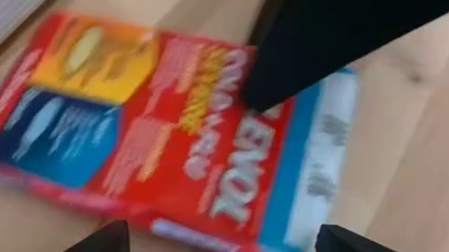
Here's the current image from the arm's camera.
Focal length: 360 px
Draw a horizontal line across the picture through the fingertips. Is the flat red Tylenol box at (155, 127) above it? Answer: Yes.
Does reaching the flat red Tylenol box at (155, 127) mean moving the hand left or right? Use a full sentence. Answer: In this image, the flat red Tylenol box at (155, 127) sits on the gripper's left.
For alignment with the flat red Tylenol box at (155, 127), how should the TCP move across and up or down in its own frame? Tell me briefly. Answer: Move 0.024 m to the left and 0.026 m up.
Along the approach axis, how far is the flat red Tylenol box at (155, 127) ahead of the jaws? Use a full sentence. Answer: The axial distance from the jaws to the flat red Tylenol box at (155, 127) is 0.035 m.
